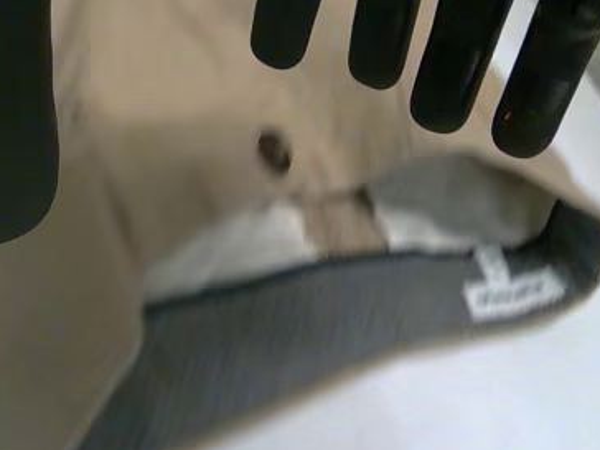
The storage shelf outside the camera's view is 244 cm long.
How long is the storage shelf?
244 cm
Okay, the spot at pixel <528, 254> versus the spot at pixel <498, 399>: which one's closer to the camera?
the spot at pixel <498, 399>
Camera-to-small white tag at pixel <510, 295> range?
12.7 in
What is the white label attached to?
The dark grey band of the garment
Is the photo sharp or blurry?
Blurry
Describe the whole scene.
A blurry close-up shows a tan cloth item, likely a garment, with a dark grey inner band and a white label, lying on a white surface. There is a small dark round spot on the tan fabric. Black gripper fingers reach in from the top and left edges.
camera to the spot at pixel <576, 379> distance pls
13.4 in
